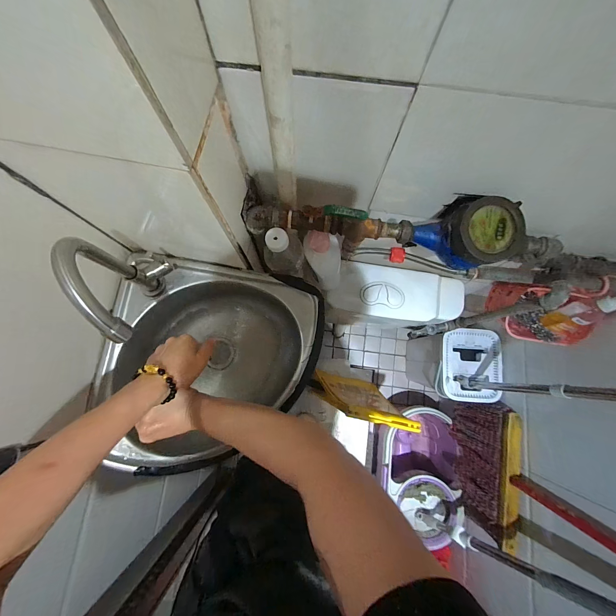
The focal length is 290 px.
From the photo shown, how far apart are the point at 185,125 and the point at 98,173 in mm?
218

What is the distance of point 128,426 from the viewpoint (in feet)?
1.016

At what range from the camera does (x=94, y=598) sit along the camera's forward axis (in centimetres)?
53.2

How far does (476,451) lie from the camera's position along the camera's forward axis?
0.911 m

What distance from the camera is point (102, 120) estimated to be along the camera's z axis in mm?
339

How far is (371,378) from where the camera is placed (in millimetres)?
1357

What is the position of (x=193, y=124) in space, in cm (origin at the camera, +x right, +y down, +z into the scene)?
(-9.6, -15.3, 23.8)

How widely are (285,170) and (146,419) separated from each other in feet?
1.184

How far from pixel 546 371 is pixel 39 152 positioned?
3.704ft

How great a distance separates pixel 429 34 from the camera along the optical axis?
0.211 metres

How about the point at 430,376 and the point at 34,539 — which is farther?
the point at 430,376

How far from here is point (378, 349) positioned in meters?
1.380

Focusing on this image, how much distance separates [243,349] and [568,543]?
840 millimetres

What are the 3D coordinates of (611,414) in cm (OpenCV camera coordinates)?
(61.6, 21.7, 57.9)

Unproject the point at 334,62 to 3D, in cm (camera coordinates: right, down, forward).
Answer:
(2.2, -20.6, 24.0)

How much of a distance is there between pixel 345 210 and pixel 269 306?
0.914 ft

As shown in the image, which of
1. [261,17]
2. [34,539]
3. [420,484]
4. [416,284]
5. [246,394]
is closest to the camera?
[261,17]

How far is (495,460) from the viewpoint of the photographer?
824mm

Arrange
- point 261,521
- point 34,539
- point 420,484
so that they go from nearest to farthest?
1. point 34,539
2. point 261,521
3. point 420,484

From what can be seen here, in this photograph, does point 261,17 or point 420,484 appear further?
point 420,484

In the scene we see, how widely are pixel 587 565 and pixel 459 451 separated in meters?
0.417

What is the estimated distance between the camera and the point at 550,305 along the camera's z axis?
1.555 feet

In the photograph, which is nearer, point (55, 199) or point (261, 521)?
point (55, 199)
